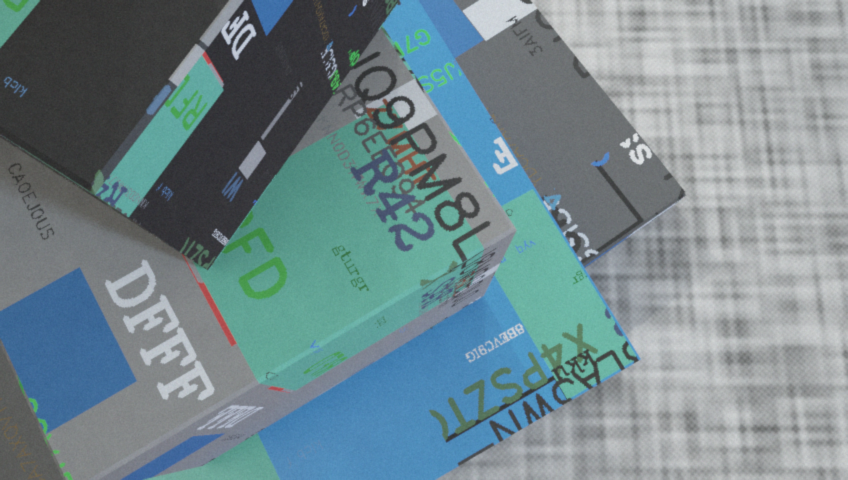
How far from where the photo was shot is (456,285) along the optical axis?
0.524 ft

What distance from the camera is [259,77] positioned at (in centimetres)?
11.0

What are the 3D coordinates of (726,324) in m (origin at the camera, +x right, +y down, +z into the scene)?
(0.105, 0.029, 0.251)

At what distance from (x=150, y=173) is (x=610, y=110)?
191mm

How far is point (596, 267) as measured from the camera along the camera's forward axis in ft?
0.84

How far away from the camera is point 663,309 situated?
0.25 meters

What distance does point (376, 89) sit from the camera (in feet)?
0.47

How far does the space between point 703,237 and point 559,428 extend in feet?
0.28

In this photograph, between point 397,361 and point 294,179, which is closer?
point 294,179

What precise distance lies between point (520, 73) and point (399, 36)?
0.05 m

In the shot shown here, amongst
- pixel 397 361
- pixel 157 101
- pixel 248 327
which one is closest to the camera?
pixel 157 101

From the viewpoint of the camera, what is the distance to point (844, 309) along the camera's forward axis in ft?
0.83

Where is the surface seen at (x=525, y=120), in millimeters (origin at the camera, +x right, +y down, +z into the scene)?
(36, -42, 254)

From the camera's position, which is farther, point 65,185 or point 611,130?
point 611,130

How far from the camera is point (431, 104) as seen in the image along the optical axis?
143 millimetres

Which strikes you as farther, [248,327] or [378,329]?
[378,329]

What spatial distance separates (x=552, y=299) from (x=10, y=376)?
0.17 meters

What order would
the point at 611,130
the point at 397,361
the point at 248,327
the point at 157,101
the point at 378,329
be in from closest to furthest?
the point at 157,101 → the point at 248,327 → the point at 378,329 → the point at 397,361 → the point at 611,130

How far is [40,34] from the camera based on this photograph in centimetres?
9.2

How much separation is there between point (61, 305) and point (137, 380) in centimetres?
2.0

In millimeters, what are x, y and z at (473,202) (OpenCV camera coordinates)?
(9, -7, 138)

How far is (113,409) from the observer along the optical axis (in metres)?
0.13

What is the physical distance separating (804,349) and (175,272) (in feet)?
0.70
